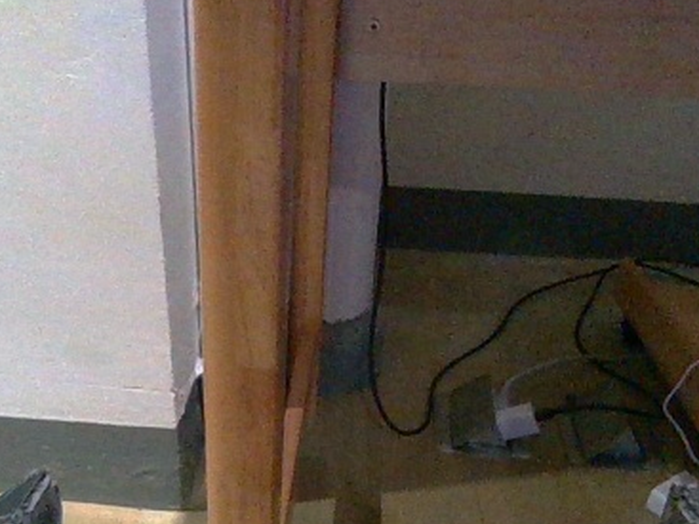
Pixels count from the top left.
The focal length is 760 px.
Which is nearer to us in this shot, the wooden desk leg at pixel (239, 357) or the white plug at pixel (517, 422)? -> the wooden desk leg
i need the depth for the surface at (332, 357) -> 95 cm
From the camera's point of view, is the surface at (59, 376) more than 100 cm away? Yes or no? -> no
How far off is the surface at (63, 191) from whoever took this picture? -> 63 cm
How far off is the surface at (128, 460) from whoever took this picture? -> 75 cm
